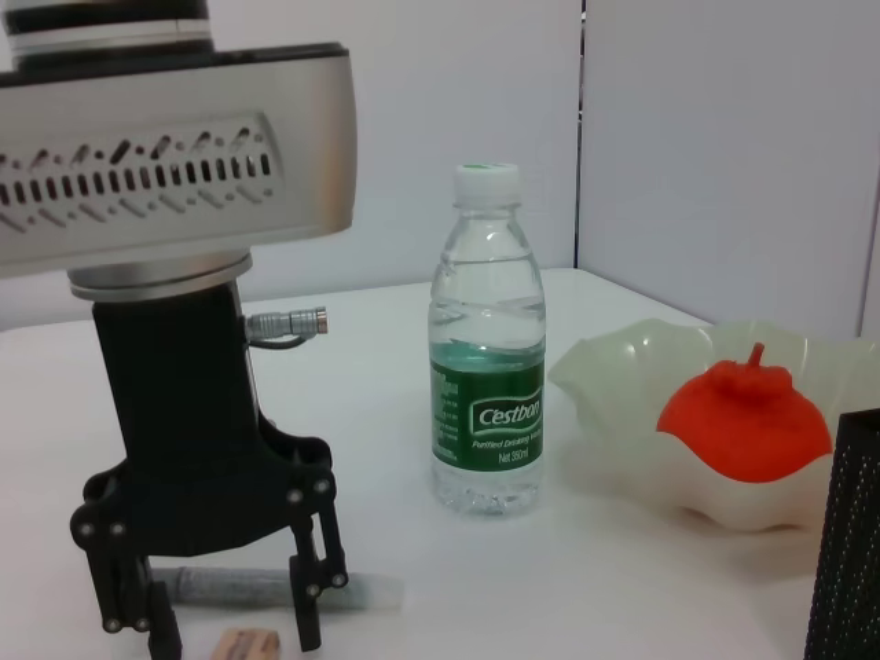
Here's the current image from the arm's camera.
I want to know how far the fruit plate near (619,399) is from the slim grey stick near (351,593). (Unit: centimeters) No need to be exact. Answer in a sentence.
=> The vector from the fruit plate near (619,399) to the slim grey stick near (351,593) has a length of 22cm.
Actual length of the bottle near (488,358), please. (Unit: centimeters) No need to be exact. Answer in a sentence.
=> End to end, the bottle near (488,358) spans about 18cm.
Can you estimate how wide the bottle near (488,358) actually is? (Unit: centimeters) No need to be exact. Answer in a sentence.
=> Measured across, the bottle near (488,358) comes to 6cm.
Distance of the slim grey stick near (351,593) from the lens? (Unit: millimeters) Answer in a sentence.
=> The slim grey stick near (351,593) has a depth from the camera of 363mm.
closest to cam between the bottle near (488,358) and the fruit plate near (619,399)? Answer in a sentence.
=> Looking at the bottle near (488,358) and the fruit plate near (619,399), the camera sits closer to the bottle.
